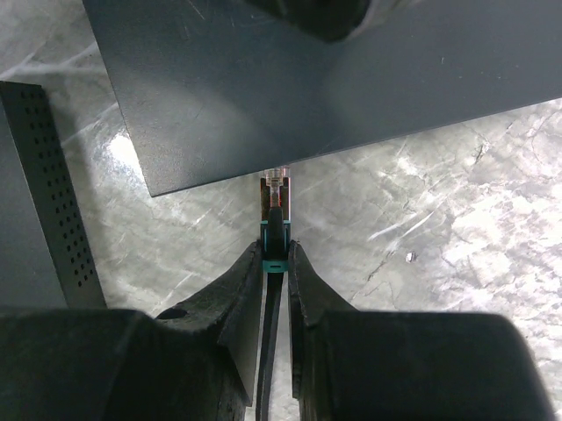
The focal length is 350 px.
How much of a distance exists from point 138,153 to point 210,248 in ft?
0.18

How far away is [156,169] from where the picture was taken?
11.3 centimetres

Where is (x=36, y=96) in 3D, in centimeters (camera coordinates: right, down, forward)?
(-8.8, -3.9, 11.9)

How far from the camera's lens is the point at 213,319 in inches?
2.71

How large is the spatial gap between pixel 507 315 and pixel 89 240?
0.666 feet

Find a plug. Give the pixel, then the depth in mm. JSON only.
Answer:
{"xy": [276, 189], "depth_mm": 136}

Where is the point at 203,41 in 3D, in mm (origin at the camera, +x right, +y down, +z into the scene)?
(-25, -50, 102)

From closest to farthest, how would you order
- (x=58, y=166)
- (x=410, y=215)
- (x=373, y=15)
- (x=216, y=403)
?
1. (x=216, y=403)
2. (x=373, y=15)
3. (x=58, y=166)
4. (x=410, y=215)

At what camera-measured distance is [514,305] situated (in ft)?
0.57

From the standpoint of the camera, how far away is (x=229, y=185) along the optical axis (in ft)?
0.46

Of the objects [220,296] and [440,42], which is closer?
[220,296]

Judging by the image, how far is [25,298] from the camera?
121mm

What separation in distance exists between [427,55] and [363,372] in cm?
11.0

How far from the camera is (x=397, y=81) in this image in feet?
0.37

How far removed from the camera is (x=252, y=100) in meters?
0.11

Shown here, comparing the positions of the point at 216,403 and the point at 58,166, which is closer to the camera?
the point at 216,403

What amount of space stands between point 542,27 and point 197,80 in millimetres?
114

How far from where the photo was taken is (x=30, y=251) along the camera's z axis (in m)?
0.12
